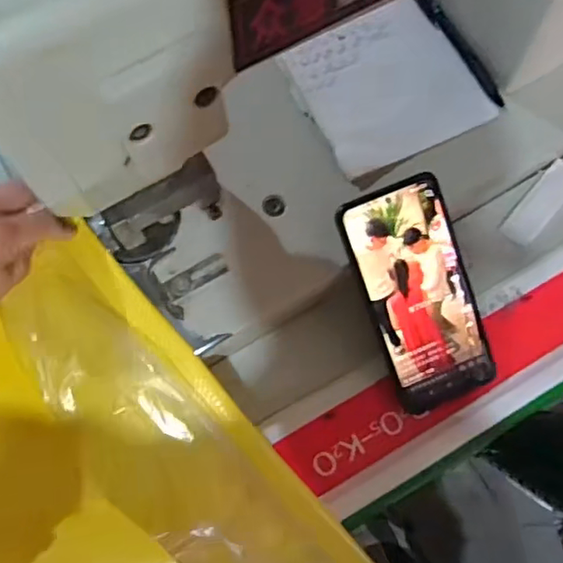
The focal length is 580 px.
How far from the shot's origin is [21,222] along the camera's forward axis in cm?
37.2

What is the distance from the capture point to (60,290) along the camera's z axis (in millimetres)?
427

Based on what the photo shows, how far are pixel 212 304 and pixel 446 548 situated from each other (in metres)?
0.90

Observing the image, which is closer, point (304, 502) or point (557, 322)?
point (304, 502)

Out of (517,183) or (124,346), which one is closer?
(124,346)

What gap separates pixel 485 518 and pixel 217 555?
0.87m

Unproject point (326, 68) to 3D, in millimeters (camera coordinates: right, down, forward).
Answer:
(35, -164, 479)

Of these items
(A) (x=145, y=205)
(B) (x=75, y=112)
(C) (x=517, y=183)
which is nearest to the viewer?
(B) (x=75, y=112)

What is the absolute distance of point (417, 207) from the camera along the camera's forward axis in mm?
427

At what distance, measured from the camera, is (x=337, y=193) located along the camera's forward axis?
1.483 feet

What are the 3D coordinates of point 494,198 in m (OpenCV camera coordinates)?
(0.176, -0.066, 0.499)

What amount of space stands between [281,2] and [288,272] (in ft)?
0.68

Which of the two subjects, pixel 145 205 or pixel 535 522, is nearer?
pixel 145 205

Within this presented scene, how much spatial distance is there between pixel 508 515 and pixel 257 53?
1.05 meters

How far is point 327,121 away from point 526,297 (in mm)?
213

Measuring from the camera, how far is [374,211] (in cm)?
42.3

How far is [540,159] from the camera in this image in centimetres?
50.2

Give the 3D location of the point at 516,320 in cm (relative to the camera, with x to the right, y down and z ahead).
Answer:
(18.8, 3.4, 47.3)

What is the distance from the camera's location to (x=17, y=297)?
0.42m

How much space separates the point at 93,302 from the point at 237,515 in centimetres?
18.3

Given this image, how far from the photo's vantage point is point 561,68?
0.47m

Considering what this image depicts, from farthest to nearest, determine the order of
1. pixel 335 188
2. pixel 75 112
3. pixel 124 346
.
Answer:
1. pixel 335 188
2. pixel 124 346
3. pixel 75 112

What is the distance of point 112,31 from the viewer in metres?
0.23
